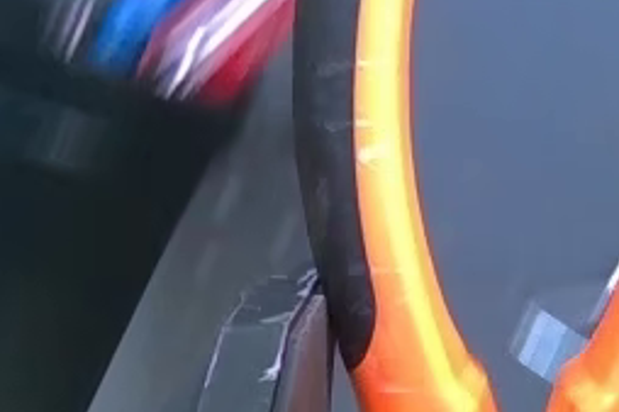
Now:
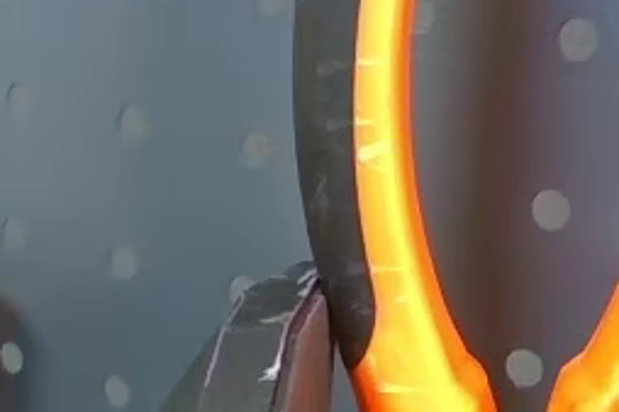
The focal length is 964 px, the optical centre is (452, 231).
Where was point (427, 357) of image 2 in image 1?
moved
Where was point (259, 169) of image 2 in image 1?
out of view
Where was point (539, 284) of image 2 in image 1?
out of view
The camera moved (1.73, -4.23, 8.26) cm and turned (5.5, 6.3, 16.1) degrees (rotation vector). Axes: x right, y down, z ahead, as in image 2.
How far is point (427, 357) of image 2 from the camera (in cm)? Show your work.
In image 1: it moved, so can't triangulate
Depth by eye ≈ 12.2 cm
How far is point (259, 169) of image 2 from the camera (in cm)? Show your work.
In image 1: out of view, so can't triangulate
Depth by eye ≈ 16.0 cm
